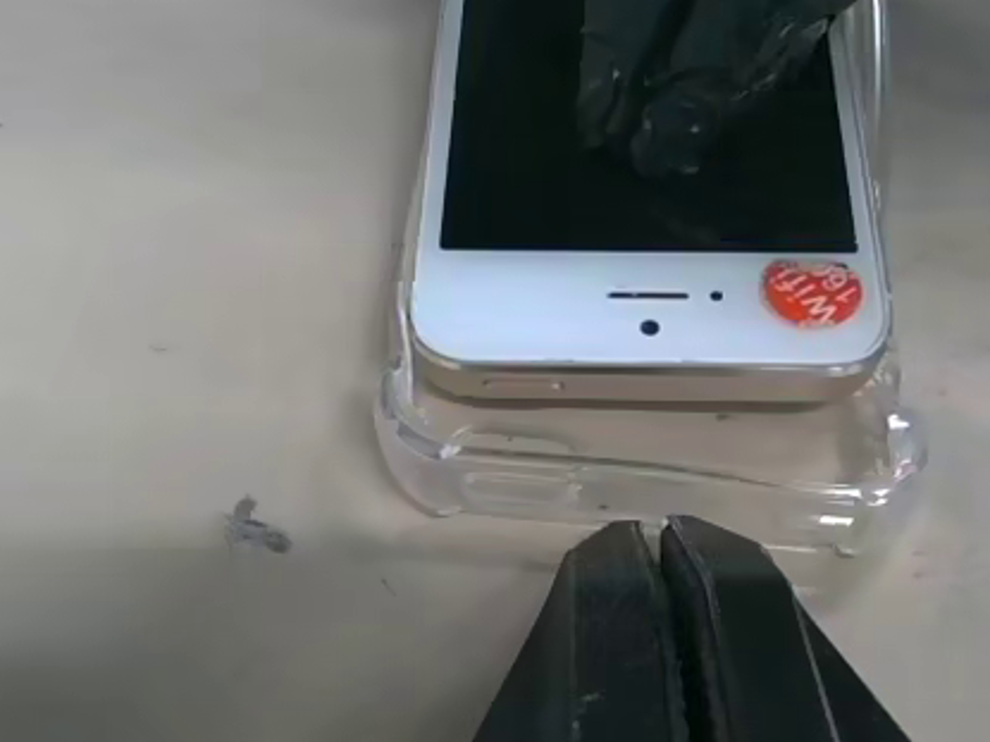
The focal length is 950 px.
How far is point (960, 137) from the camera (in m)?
0.14
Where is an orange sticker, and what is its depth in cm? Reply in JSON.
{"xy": [812, 289], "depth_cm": 11.0}
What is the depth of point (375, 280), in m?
0.12
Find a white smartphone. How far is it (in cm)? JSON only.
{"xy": [642, 320], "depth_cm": 10.9}
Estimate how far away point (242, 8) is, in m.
0.15
